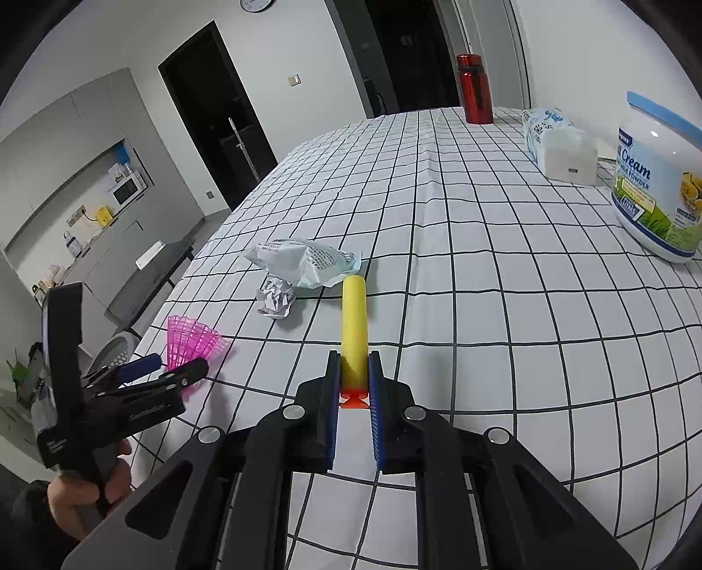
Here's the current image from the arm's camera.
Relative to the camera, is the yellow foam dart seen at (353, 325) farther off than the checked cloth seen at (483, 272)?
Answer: No
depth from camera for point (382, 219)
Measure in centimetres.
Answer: 29.5 centimetres
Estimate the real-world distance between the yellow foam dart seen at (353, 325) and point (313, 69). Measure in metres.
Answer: 2.215 metres
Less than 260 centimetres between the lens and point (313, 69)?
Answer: Yes
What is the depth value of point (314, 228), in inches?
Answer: 12.9 inches
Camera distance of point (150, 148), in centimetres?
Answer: 193.1 centimetres
